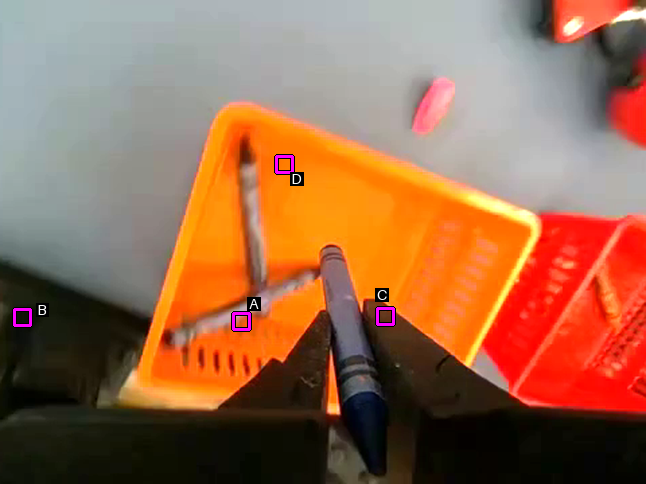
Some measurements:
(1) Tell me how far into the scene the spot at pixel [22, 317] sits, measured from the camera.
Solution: Approximately 16.8 cm
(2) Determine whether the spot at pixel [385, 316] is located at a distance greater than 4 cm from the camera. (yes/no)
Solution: Yes
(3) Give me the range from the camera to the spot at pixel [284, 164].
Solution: Approximately 20.9 cm
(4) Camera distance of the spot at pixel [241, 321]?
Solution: Approximately 21.8 cm
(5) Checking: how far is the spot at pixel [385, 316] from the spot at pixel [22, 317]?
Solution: Approximately 15.6 cm
